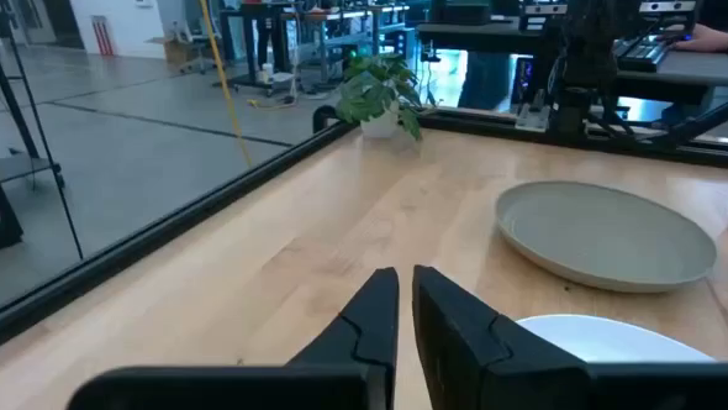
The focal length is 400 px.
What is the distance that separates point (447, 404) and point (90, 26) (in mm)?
5751

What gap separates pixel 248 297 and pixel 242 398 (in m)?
0.318

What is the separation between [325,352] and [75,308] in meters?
0.355

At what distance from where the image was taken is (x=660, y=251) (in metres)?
0.385

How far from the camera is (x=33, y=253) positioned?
1.599 m

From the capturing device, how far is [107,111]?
127.17 inches

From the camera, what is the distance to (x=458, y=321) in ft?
0.236

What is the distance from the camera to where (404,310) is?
0.320 meters

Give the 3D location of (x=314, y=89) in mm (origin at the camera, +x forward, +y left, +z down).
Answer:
(3632, 454, -1049)

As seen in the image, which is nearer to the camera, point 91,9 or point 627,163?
point 627,163

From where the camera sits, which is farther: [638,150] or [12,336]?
[638,150]

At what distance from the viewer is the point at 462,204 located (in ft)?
1.574

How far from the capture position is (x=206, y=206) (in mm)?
454

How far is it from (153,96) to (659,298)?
4.074 metres

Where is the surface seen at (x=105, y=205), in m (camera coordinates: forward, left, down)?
(1.900, 1.240, 0.003)

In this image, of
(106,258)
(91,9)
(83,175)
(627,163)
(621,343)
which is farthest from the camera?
(91,9)

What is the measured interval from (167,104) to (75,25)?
2.196 meters

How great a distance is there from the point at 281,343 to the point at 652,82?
974 mm

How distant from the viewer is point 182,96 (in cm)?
362.9

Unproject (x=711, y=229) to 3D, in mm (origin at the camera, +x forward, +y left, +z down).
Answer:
(433, -381, 26)

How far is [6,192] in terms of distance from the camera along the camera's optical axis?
2074 millimetres

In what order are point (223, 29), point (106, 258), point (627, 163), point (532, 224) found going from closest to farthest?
point (106, 258), point (532, 224), point (627, 163), point (223, 29)
